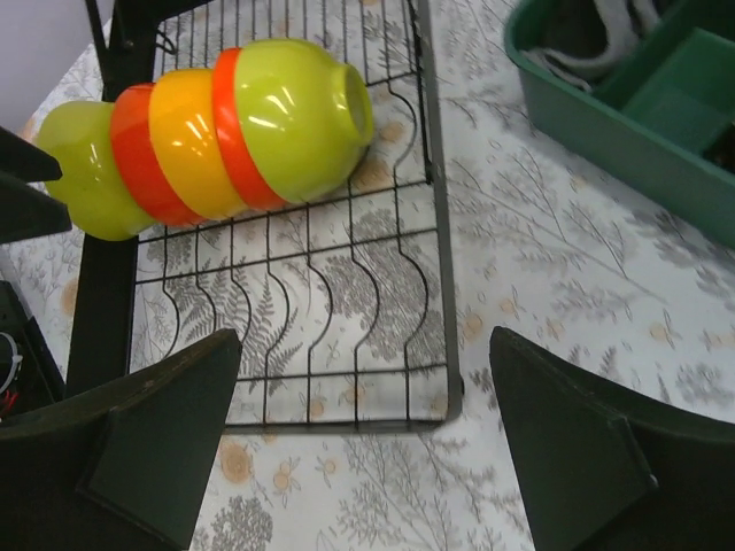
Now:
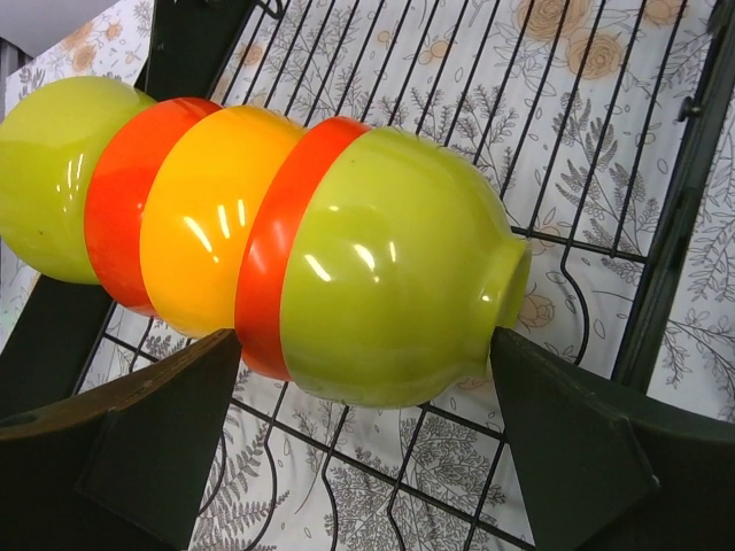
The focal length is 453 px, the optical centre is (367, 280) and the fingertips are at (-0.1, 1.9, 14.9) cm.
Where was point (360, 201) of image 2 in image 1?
[258, 74]
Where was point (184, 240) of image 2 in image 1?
[180, 149]
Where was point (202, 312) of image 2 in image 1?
[212, 182]
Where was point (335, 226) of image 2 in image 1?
[253, 94]
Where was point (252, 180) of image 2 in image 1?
[198, 101]
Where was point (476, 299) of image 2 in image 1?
[333, 93]
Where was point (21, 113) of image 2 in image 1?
[46, 130]
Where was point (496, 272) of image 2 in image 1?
[337, 78]
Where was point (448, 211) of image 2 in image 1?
[302, 61]
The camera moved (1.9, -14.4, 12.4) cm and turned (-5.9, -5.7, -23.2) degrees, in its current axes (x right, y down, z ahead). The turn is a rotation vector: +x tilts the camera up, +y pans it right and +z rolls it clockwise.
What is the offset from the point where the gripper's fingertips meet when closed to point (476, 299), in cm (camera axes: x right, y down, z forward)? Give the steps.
In image 1: (333, 93)
Lens distortion: small
Corrected for the turn = (333, 93) rotated by (5.9, 5.7, 23.2) degrees = (467, 47)
Shift in y = 47 - 299 = -252 px
Pixels from centre = 47 - 280 = -233 px
Depth = (focal length · move down - pixels from centre · move ahead) / shift = (453 · (-14.4) - (-233) · 12.4) / (-252) = (-6523.2 - (-2889.2)) / (-252) = -3634 / (-252) = 14.4 cm
Right of the camera = (x - centre x) · depth / focal length = (476 - 367) · 14.4 / 453 = 3.5 cm
Down from the camera = (y - centre y) · depth / focal length = (299 - 280) · 14.4 / 453 = 0.6 cm
From the fingertips = (right, down, depth) - fingertips = (3.5, 0.6, 14.4) - (-0.1, 1.9, 14.9) = (3.6, -1.3, -0.5) cm
Would closing now pinch that exact spot? maybe
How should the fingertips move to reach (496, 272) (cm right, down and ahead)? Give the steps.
In image 1: (337, 78)
Lens distortion: small
Corrected for the turn = (337, 78) rotated by (5.9, 5.7, 23.2) degrees = (477, 33)
Shift in y = 33 - 272 = -239 px
Pixels from centre = 33 - 280 = -247 px
Depth = (focal length · move down - pixels from centre · move ahead) / shift = (453 · (-14.4) - (-247) · 12.4) / (-239) = (-6523.2 - (-3062.8)) / (-239) = -3460.4 / (-239) = 14.5 cm
Right of the camera = (x - centre x) · depth / focal length = (496 - 367) · 14.5 / 453 = 4.1 cm
Down from the camera = (y - centre y) · depth / focal length = (272 - 280) · 14.5 / 453 = -0.3 cm
From the fingertips = (right, down, depth) - fingertips = (4.1, -0.3, 14.5) - (-0.1, 1.9, 14.9) = (4.2, -2.2, -0.4) cm
Would closing now pinch that exact spot? maybe
